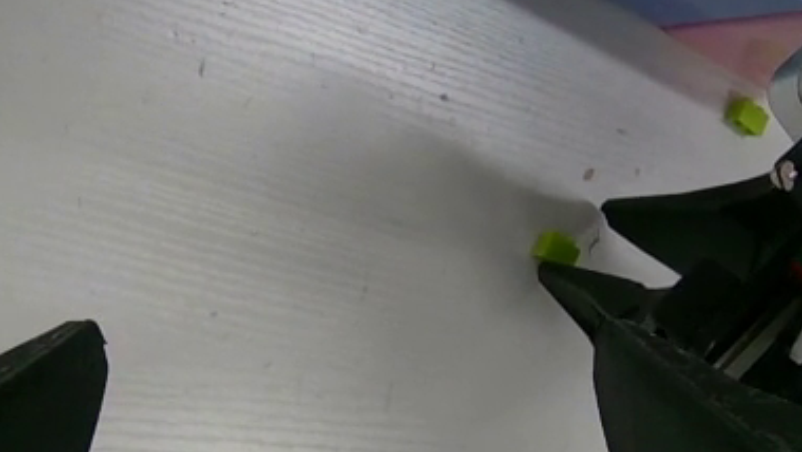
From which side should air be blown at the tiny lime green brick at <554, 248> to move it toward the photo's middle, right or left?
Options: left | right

right

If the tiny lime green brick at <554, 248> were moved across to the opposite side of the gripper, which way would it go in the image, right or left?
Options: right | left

left

